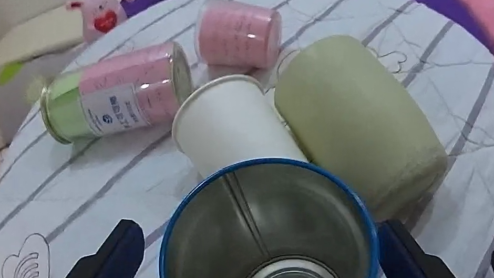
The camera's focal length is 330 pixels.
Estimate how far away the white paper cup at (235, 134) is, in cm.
20.7
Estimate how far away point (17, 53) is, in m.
1.09
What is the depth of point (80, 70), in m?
0.26
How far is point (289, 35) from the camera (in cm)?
33.5
